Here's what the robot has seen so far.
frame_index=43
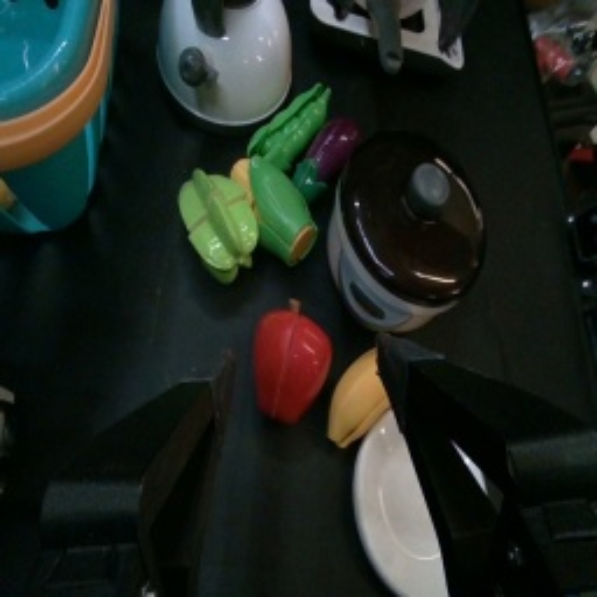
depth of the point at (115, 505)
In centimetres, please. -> 6.9 cm from the camera.
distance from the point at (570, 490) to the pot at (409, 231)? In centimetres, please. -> It comes to 17.4 cm.
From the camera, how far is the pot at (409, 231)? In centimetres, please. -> I'd say 23.3 cm.
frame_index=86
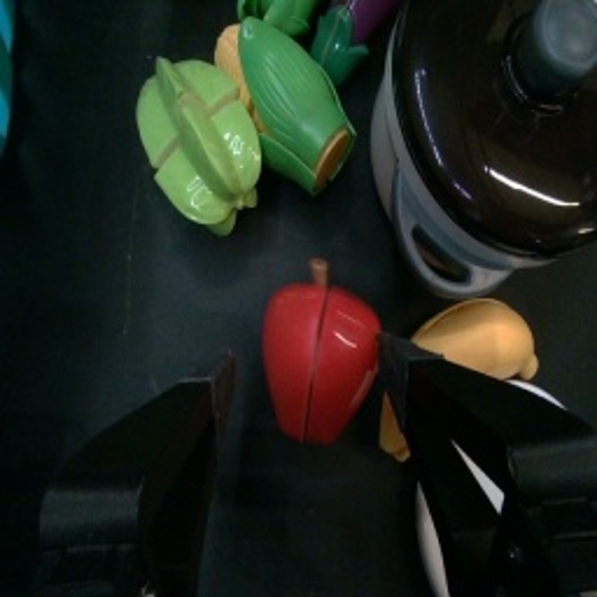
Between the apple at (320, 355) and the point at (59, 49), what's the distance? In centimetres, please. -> 19.8 cm or so.
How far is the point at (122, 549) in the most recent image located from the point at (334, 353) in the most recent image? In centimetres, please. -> Approximately 9.6 cm.
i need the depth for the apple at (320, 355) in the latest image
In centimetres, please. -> 14.9 cm from the camera.
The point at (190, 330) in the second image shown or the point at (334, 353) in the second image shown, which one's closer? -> The point at (334, 353) in the second image shown is closest.
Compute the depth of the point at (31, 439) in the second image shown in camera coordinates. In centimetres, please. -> Somewhere near 18.3 cm.
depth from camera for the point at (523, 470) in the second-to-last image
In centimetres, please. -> Approximately 7.1 cm.
